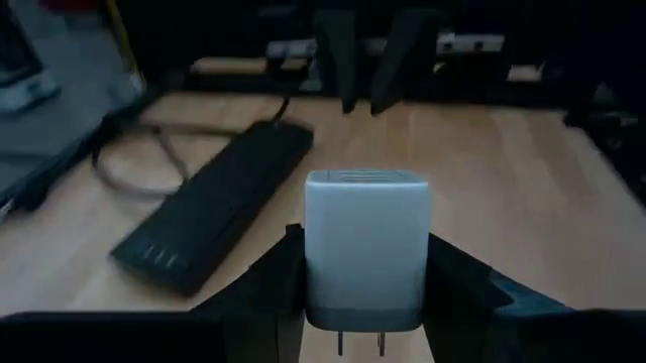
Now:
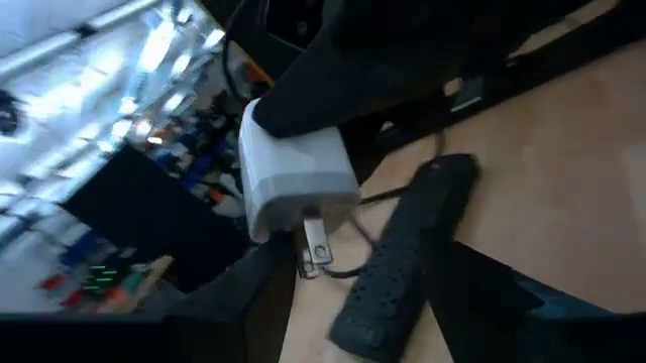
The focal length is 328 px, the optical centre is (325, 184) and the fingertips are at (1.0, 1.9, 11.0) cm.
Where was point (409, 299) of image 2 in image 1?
[225, 234]
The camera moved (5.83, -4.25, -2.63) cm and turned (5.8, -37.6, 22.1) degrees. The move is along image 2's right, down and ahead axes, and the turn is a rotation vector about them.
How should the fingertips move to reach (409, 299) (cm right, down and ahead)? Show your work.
Match in image 1: (225, 234)
Lens distortion: small
Corrected for the turn = (225, 234) rotated by (-5.8, 37.6, -22.1) degrees = (480, 264)
Parallax in x = 480 − 409 = 71 px
Pixels from centre = 480 − 325 = 155 px
Depth = (focal length × move right − pixels from centre × move ahead) ÷ parallax = (328 × 5.83 − 155 × (-2.63)) ÷ 71 = (1912.24 − (-407.65)) ÷ 71 = 2319.89 ÷ 71 = 32.7 cm
Right of the camera = (x − centre x) × depth ÷ focal length = (409 − 325) × 32.7 ÷ 328 = 8.4 cm
Down from the camera = (y − centre y) × depth ÷ focal length = (299 − 184) × 32.7 ÷ 328 = 11.5 cm
From the fingertips = (right, down, depth) − fingertips = (8.4, 11.5, 32.7) − (1.0, 1.9, 11.0) = (7.4, 9.6, 21.7) cm
Between the fingers? no
